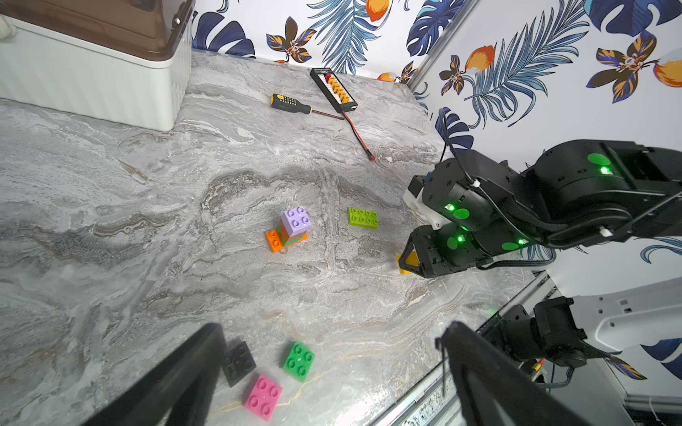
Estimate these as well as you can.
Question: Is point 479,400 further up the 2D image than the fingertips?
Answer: No

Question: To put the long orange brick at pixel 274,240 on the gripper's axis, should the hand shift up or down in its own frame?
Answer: Down

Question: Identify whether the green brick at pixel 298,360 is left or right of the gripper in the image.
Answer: Left

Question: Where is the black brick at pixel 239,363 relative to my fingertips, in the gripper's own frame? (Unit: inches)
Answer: 4.4 inches left, 7.7 inches down, 4.2 inches forward

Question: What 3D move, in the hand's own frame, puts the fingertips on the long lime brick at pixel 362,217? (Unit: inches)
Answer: 2.1 inches right, 6.0 inches down, 13.7 inches forward

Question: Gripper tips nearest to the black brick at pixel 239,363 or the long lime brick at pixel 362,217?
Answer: The black brick

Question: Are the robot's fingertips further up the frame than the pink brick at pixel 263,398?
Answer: Yes

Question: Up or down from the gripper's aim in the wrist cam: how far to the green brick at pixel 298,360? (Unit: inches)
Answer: 8.7 inches down

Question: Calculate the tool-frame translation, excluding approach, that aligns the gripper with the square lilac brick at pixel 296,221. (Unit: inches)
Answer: 2.3 inches left, 3.6 inches down

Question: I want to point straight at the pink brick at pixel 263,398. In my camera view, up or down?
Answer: Down

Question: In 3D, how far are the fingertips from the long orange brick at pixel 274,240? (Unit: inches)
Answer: 11.8 inches

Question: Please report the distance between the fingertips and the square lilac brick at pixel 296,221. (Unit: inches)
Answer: 10.2 inches

